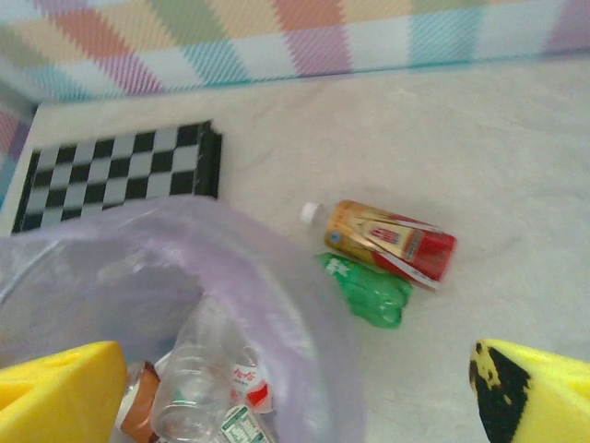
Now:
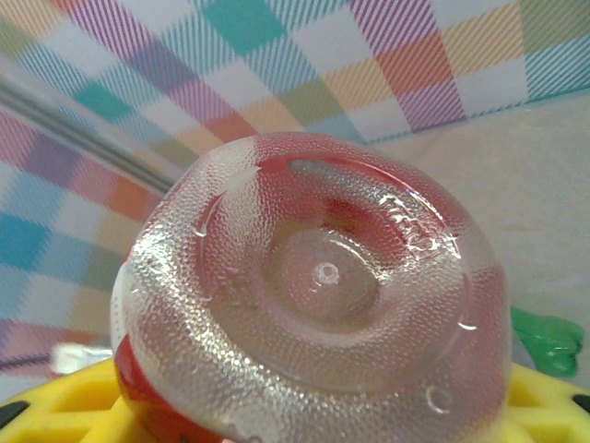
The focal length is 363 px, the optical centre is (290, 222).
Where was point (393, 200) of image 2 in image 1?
moved
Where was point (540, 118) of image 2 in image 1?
[415, 85]
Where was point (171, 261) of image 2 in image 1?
moved
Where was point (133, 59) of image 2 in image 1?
out of view
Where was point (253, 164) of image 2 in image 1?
moved
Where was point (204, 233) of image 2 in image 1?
moved
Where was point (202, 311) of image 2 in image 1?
moved
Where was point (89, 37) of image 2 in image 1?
out of view
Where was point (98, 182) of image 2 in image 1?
out of view
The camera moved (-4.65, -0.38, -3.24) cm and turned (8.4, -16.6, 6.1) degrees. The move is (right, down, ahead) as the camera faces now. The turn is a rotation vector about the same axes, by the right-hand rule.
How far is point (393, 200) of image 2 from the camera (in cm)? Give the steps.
Match in image 1: it moved, so can't triangulate
Estimated depth ≈ 8.6 cm
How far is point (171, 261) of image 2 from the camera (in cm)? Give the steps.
Match in image 1: it moved, so can't triangulate
Estimated depth ≈ 6.3 cm
